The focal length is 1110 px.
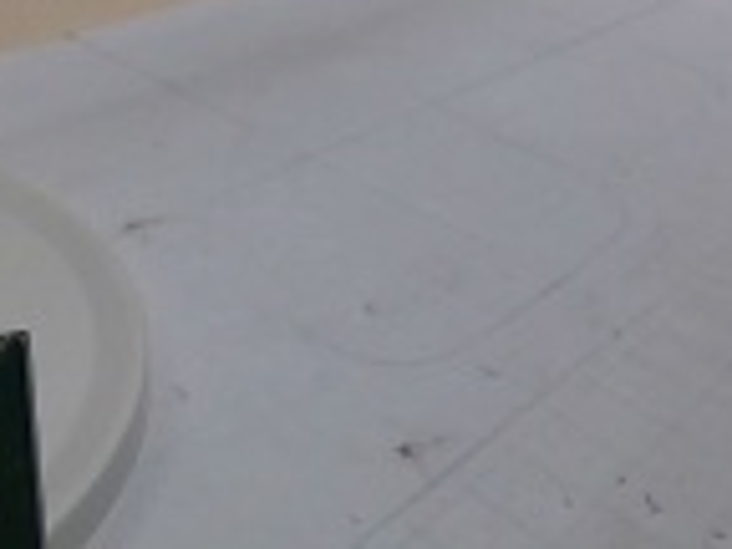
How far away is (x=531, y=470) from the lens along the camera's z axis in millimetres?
266

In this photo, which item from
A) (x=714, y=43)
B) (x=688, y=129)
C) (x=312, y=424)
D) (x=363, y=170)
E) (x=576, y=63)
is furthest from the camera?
(x=714, y=43)

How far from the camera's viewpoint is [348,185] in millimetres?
370

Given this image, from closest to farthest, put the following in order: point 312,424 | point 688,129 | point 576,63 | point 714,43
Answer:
point 312,424
point 688,129
point 576,63
point 714,43

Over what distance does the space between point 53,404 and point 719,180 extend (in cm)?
26.7

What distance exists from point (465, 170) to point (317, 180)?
0.178ft

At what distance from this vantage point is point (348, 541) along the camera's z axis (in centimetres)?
23.7

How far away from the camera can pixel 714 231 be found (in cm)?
38.0

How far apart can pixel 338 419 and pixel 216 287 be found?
62 mm

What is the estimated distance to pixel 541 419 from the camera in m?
0.283

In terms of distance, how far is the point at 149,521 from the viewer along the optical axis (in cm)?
23.4

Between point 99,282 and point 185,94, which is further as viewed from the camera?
point 185,94

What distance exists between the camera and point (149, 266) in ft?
1.032

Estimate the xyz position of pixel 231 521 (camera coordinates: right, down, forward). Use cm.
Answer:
(-3.0, 5.4, 23.8)

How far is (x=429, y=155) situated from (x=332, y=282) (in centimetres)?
9.4

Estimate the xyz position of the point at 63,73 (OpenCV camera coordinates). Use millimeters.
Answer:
(-113, -74, 412)

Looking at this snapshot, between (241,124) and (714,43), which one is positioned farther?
(714,43)

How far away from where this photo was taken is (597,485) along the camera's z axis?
265mm

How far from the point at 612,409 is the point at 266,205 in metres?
0.128

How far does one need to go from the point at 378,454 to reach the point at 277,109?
0.608 ft

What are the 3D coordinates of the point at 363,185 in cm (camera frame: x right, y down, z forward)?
(-0.1, -2.9, 37.2)

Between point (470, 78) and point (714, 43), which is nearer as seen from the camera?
point (470, 78)

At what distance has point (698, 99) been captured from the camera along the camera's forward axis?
474 millimetres
